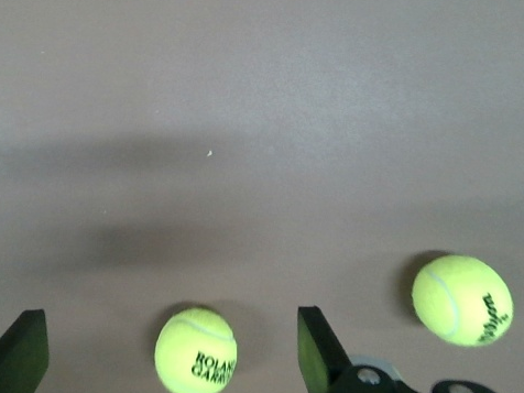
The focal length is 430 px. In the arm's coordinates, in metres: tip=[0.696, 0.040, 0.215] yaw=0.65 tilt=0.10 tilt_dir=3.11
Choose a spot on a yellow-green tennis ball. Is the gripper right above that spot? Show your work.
Yellow-green tennis ball: pixel (196, 346)
Going straight down, the gripper lands at: (205, 216)
Offset right in the picture ≈ -0.005 m
Offset up in the picture ≈ -0.091 m
Picture right, in the arm's axes = (cos(yaw), sin(yaw)) = (cos(0.65), sin(0.65)) = (0.796, 0.605)
Picture up, in the arm's axes = (-sin(yaw), cos(yaw)) = (-0.605, 0.796)
Move = offset right × picture right + offset up × picture up = -0.005 × (0.796, 0.605) + (-0.091) × (-0.605, 0.796) = (0.051, -0.075) m
Target = tip + move = (0.696, 0.040) + (0.051, -0.075) = (0.747, -0.035) m
Length of the move = √(0.051² + (-0.075)²) = 0.091 m
Lined up (within 0.02 m)? 0.091 ≥ 0.02, so no
